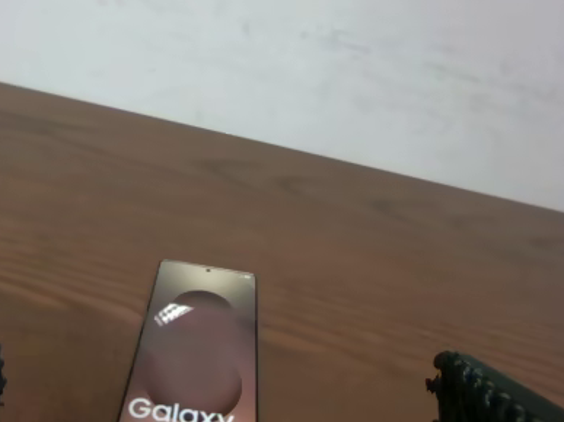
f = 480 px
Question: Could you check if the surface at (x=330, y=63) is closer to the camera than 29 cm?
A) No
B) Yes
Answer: A)

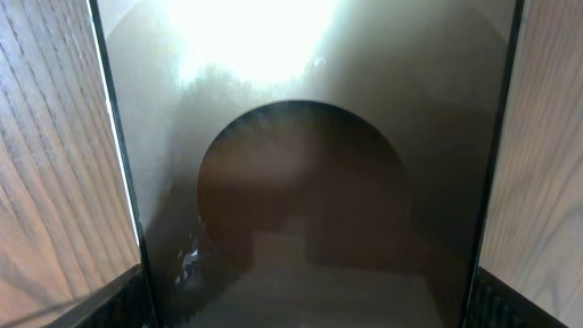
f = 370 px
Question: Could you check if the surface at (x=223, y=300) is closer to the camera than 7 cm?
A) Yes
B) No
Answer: B)

